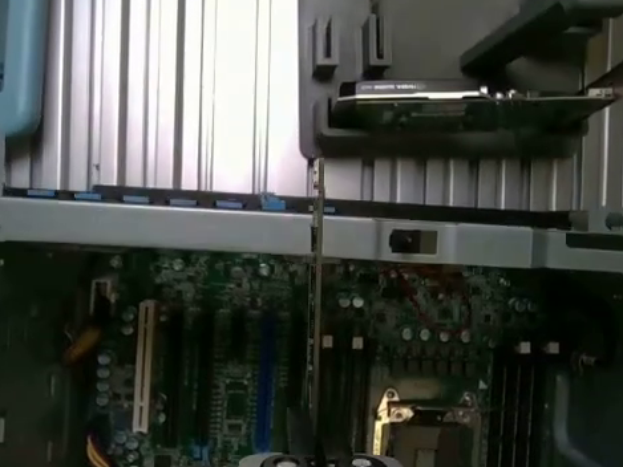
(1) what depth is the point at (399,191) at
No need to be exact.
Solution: approx. 0.39 m
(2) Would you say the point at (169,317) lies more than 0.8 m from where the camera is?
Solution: nope
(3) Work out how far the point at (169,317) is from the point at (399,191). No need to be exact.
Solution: approx. 0.19 m
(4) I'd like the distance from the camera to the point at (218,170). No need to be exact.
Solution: approx. 0.37 m
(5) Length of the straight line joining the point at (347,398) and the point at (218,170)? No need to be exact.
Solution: approx. 0.18 m
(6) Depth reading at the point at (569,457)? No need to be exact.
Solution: approx. 0.37 m
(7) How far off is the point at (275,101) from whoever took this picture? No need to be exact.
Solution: approx. 0.38 m
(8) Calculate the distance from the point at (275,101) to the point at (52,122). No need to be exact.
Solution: approx. 0.16 m
